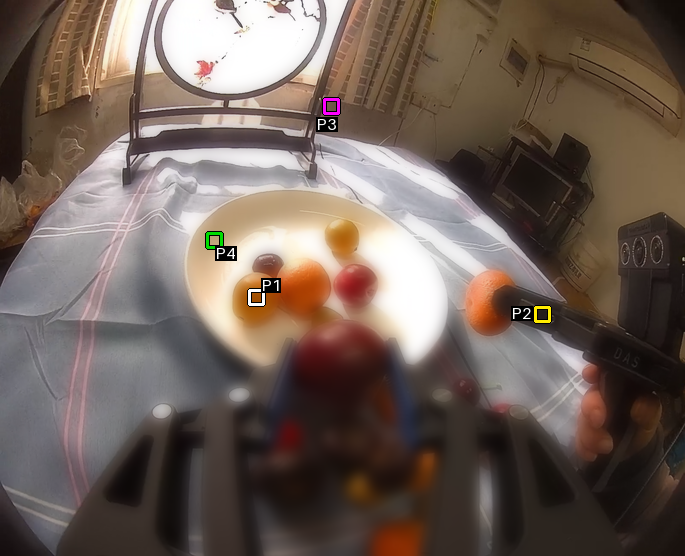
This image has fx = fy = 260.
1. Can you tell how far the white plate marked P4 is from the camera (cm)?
23.7
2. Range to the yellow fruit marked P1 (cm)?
18.8
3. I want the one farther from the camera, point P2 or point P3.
point P3
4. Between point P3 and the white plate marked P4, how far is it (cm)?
104.5
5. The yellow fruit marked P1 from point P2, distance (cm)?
19.0
